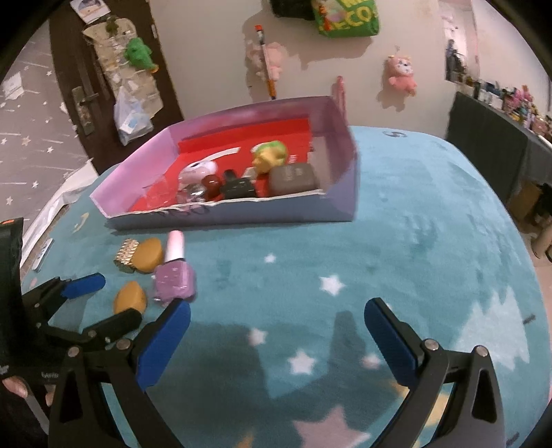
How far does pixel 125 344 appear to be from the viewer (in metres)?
0.061

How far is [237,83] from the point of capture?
101.5cm

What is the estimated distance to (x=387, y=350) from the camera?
0.077 meters

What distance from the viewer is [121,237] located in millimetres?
233

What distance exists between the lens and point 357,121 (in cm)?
107.8

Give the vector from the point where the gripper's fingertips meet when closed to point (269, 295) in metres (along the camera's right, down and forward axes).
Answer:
(-0.006, 0.004, 0.018)

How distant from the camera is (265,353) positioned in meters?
0.120

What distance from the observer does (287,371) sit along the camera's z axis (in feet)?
0.358

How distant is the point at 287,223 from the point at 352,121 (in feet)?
4.040

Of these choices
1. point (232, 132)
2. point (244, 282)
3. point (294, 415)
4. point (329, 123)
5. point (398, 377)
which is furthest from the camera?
point (232, 132)

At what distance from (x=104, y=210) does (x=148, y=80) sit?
3.711ft

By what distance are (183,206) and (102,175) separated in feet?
2.002

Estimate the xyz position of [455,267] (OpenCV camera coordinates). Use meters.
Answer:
(0.147, 0.023, 0.126)

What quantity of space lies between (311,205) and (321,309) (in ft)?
0.260

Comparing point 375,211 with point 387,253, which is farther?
point 375,211

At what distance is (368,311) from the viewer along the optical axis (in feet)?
0.339

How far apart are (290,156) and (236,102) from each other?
1.166 metres

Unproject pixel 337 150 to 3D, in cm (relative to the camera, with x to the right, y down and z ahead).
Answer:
(8.6, -12.4, 26.9)

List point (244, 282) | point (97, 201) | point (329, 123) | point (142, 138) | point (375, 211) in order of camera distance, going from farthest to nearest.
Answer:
point (142, 138), point (329, 123), point (97, 201), point (375, 211), point (244, 282)

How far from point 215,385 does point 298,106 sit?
0.364m

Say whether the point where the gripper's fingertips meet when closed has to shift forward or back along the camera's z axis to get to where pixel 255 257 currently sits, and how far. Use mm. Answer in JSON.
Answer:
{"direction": "forward", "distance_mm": 43}

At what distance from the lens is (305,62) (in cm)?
86.3

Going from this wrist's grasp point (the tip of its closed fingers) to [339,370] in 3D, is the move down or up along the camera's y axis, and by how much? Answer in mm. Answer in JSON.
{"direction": "down", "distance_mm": 41}

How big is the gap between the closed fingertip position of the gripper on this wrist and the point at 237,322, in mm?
36

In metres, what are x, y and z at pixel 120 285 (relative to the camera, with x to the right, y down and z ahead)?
(-0.167, 0.049, 0.177)

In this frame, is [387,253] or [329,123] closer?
[387,253]
